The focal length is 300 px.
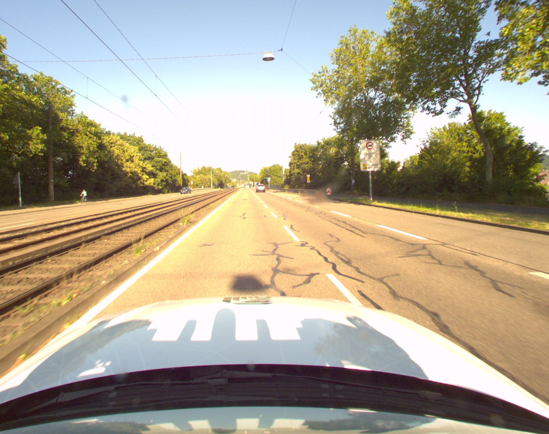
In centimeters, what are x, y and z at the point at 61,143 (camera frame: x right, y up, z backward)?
(-2625, 885, -3331)

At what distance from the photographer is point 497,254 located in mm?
6884

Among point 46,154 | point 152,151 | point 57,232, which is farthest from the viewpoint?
point 152,151

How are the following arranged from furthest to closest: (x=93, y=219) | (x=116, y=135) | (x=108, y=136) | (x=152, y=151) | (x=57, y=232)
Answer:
(x=152, y=151), (x=116, y=135), (x=108, y=136), (x=93, y=219), (x=57, y=232)

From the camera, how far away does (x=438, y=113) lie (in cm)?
2240

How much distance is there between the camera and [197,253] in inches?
266

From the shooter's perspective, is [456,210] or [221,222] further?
[456,210]

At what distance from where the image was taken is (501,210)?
15197 millimetres

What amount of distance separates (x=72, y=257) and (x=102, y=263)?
1283 millimetres

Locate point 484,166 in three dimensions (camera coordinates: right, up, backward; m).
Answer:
(13.45, 3.34, -20.67)

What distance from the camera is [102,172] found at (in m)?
42.6

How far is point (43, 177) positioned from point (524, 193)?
4340 centimetres

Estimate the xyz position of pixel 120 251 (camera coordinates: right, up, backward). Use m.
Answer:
(-3.74, -0.83, -6.99)

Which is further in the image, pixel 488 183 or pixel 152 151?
pixel 152 151

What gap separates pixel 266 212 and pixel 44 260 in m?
11.6

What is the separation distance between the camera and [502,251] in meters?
7.07

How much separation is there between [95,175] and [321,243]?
43184 mm

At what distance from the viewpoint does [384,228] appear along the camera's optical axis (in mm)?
10635

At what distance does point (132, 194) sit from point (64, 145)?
75.7 feet

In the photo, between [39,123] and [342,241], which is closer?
[342,241]

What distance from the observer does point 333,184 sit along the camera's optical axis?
142 feet

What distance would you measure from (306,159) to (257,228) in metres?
55.9

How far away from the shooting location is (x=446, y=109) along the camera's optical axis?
2273 cm
